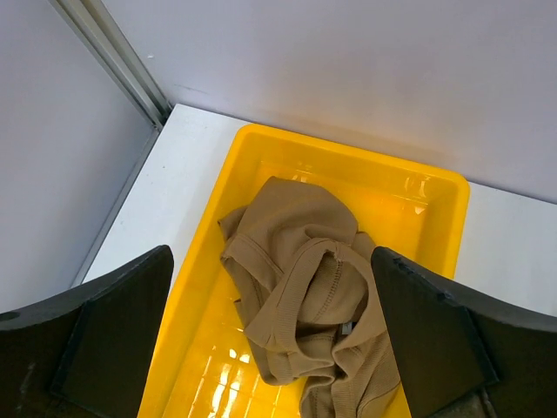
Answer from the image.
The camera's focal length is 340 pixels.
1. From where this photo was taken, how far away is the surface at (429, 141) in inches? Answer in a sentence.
The depth is 13.6 in.
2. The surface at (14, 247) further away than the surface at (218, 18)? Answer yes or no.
yes
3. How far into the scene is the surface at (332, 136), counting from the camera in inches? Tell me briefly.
Estimated at 15.9 in.
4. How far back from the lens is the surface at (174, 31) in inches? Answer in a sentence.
The surface at (174, 31) sits about 13.0 in away.
